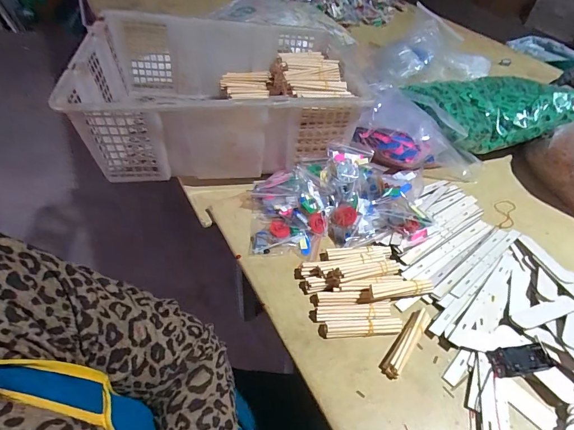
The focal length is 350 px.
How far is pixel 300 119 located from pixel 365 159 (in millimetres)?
140

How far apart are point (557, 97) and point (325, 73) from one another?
1.497ft

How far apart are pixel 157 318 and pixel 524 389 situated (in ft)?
1.453

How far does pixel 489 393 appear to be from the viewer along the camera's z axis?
0.418 m

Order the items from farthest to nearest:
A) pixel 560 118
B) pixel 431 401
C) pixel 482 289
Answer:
pixel 560 118, pixel 482 289, pixel 431 401

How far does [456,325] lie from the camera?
0.471 meters

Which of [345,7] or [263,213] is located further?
[345,7]

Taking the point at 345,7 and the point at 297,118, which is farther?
the point at 345,7

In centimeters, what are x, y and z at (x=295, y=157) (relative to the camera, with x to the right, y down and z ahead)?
(1.6, -10.3, 62.4)

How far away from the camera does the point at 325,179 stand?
59.6 centimetres

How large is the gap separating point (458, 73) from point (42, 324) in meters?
1.040

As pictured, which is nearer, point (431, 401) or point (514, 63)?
point (431, 401)

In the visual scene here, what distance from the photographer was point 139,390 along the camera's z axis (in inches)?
12.11

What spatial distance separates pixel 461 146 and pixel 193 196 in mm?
514

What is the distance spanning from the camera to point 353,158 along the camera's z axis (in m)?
0.611

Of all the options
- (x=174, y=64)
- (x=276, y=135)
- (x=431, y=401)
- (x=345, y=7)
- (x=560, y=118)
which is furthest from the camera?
(x=345, y=7)

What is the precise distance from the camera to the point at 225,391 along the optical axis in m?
0.340

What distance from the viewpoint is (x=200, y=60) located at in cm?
79.5

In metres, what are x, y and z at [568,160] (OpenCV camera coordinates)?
(0.503, -0.098, 0.623)

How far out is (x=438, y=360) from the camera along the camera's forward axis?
1.474 feet

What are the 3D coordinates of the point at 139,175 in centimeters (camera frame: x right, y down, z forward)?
(-25.6, -6.9, 60.8)

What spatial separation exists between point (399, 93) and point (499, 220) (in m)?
0.327

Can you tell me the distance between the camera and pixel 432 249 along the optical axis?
54.5 cm
